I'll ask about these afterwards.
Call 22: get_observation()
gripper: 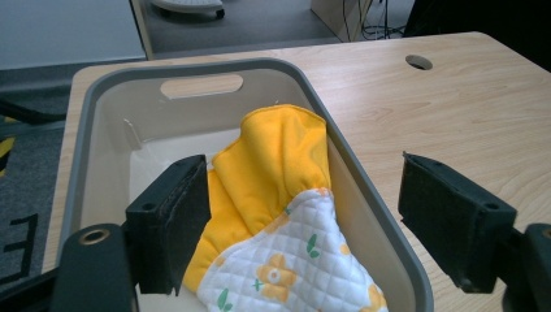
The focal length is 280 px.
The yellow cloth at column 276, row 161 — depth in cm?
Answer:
20.3
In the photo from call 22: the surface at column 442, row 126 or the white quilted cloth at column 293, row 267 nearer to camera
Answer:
white quilted cloth at column 293, row 267
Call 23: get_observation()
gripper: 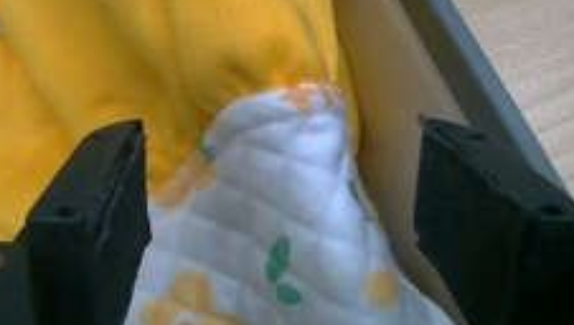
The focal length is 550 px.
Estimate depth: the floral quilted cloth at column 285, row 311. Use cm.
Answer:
11.6
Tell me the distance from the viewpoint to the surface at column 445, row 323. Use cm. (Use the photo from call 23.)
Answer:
11.3
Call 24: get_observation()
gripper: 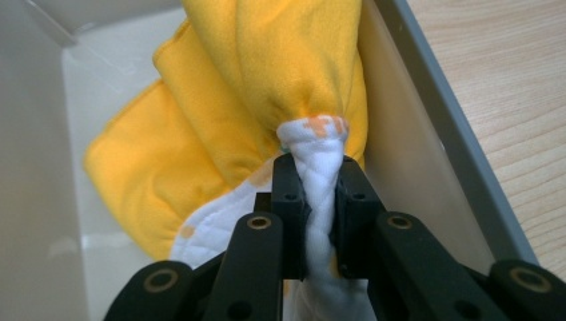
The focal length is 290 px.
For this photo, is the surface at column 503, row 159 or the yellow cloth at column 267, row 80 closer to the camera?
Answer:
yellow cloth at column 267, row 80
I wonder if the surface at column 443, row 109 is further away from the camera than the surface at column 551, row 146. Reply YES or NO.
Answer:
NO
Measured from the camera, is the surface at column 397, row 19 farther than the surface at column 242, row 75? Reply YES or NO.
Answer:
YES
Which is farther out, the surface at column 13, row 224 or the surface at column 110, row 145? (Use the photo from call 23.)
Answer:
surface at column 13, row 224
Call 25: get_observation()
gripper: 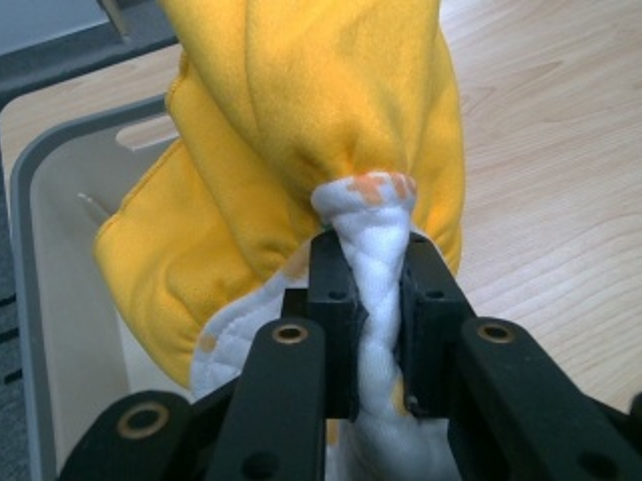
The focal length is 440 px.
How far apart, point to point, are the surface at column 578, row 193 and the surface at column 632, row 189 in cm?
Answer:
4.1
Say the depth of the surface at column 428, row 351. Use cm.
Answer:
7.9
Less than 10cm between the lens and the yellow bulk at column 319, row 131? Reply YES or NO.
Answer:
YES
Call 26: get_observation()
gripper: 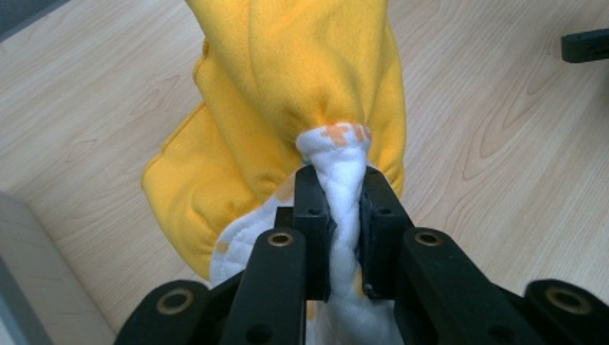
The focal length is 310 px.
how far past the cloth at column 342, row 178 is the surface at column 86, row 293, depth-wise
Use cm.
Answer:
14.5
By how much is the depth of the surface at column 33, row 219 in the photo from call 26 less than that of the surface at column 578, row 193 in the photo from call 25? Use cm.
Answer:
7.4
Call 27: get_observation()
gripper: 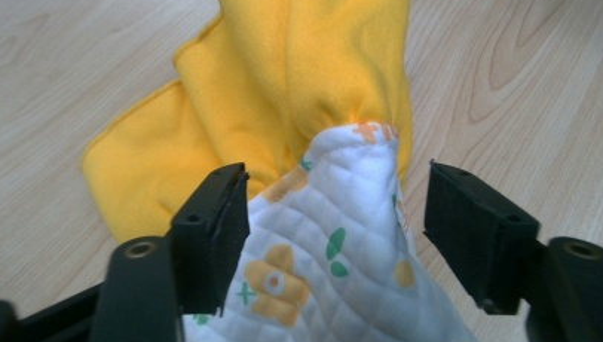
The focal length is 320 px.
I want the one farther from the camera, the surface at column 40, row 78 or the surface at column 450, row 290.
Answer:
surface at column 40, row 78
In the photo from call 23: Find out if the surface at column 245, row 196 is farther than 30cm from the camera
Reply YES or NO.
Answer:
NO
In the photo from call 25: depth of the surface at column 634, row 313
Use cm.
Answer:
28.3
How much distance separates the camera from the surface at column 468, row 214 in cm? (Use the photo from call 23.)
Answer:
8.8
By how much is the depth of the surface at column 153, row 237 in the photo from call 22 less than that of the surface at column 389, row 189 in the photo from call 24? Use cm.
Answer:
7.5
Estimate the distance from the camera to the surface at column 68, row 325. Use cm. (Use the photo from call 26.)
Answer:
18.4
